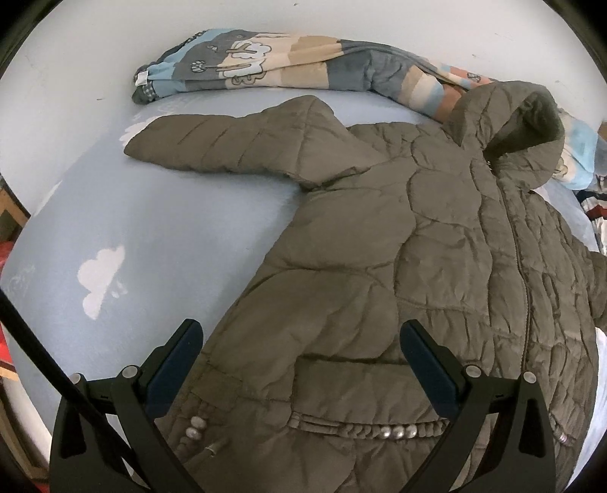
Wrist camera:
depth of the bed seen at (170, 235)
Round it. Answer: Approximately 0.23 metres
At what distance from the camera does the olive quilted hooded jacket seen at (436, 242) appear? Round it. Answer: Approximately 0.18 metres
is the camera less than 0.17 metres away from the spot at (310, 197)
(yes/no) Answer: No
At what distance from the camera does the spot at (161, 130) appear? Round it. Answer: Approximately 0.32 metres
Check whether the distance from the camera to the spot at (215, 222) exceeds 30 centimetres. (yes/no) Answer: No
